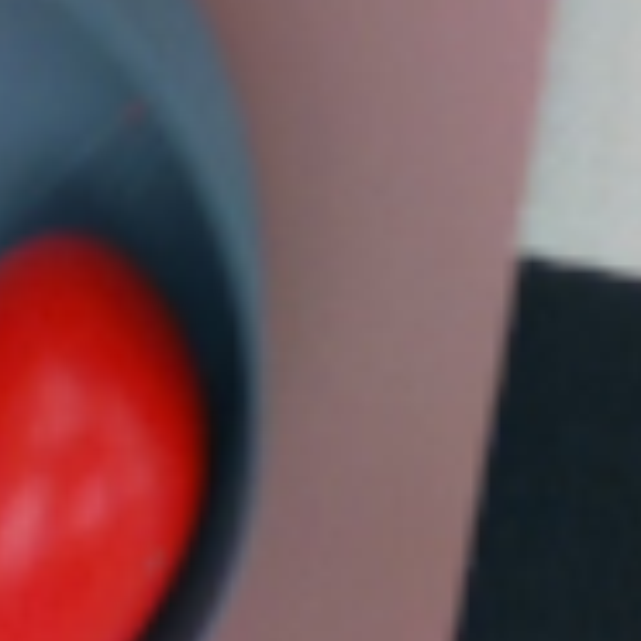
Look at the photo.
Let me check the distance from the tomato at (36, 480) to point (491, 170).
a. 5.5 centimetres
b. 9.9 centimetres
c. 3.0 centimetres
=> b
distance camera the tomato at (36, 480)
a. 44.7 centimetres
b. 22.4 centimetres
=> b
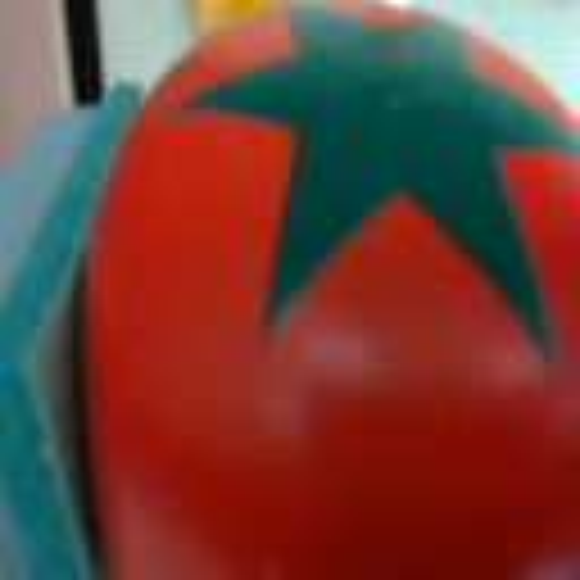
Let me check the distance from point (174, 20) to point (573, 47).
a. 20.0 centimetres
b. 28.3 centimetres
=> a
distance camera point (573, 47)
a. 52.4 centimetres
b. 27.8 centimetres
=> b
